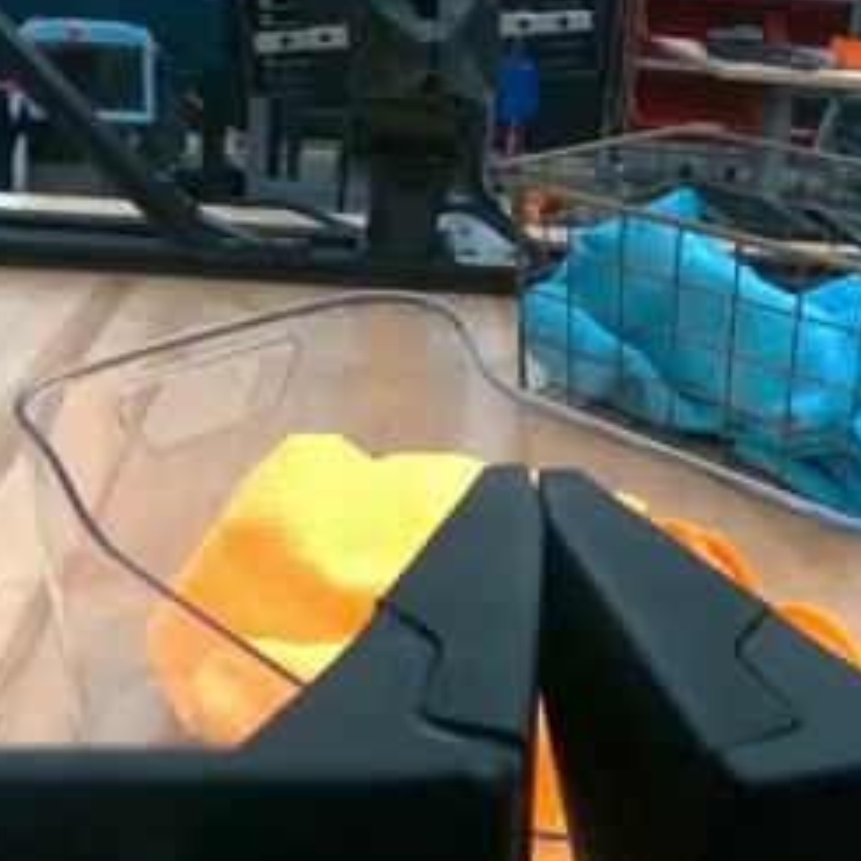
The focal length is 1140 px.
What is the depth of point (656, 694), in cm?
6.6
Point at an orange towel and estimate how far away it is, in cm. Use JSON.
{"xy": [330, 519], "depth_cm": 31.8}
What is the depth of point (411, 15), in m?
0.548
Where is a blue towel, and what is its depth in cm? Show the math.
Position in the image: (803, 376)
Endpoints: (749, 460), (828, 284)
Size in pixels = sqrt((828 - 749)**2 + (460 - 284)**2) = 193 px
Actual size ~ 9.3 cm
Depth = focal length * actual size / size in pixels = 1140 * 9.3 / 193 = 54.9 cm
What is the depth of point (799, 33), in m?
3.659
